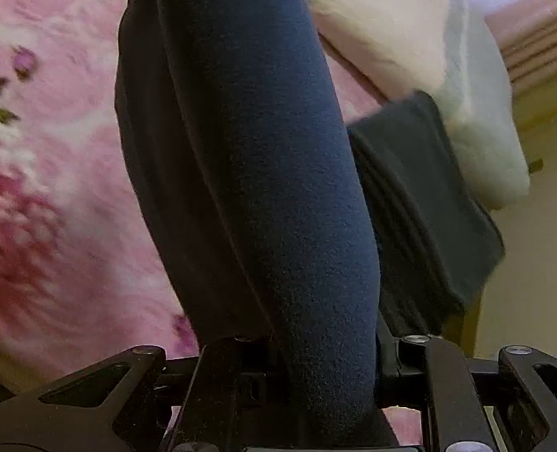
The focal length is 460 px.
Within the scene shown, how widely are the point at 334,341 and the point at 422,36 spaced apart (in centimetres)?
98.0

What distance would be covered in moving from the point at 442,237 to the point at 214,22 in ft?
1.73

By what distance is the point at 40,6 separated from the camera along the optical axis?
0.47 m

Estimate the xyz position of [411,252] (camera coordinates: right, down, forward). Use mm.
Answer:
(169, 35, 581)

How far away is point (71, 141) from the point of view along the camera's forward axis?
0.46m

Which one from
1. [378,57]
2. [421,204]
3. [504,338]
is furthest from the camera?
[504,338]

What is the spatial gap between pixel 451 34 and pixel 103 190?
943 millimetres

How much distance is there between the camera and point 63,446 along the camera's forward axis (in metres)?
0.06

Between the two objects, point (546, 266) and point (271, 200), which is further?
point (546, 266)

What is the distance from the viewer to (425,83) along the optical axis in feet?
2.77

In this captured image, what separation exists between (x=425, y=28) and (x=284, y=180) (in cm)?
100.8

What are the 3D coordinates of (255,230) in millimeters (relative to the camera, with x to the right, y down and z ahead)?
(-4, 1, 91)

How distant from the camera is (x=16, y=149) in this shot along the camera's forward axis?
0.42 meters

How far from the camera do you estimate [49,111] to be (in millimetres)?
451

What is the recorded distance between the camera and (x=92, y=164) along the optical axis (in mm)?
471

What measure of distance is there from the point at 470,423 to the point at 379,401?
3.3 cm

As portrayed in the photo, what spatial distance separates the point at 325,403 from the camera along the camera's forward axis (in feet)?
0.30

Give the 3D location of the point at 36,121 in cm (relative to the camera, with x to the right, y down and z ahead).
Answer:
(-25.7, -10.6, 43.8)

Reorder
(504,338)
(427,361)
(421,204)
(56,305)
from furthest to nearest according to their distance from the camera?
(504,338)
(421,204)
(56,305)
(427,361)

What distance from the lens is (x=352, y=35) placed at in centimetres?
82.1

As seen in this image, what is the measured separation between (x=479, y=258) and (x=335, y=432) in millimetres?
557

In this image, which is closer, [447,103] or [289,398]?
[289,398]
